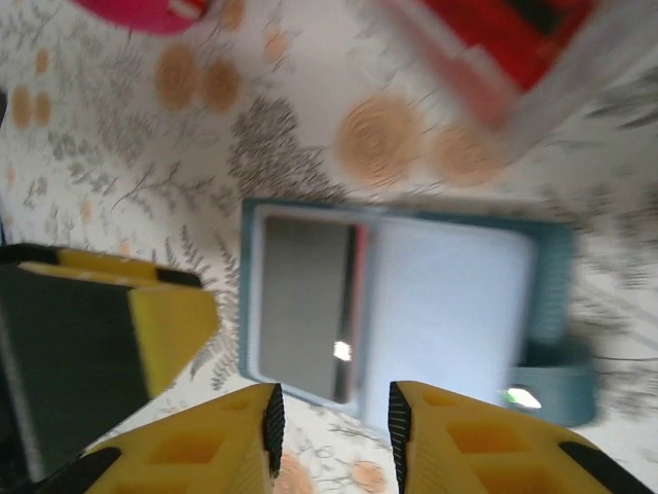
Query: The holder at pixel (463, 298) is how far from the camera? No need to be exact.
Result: 15 centimetres
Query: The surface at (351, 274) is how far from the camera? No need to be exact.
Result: 18 centimetres
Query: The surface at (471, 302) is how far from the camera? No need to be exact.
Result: 15 centimetres
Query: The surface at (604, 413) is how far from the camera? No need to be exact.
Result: 14 centimetres
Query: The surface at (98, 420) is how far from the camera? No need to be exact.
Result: 12 centimetres
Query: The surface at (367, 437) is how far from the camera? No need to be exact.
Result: 20 centimetres
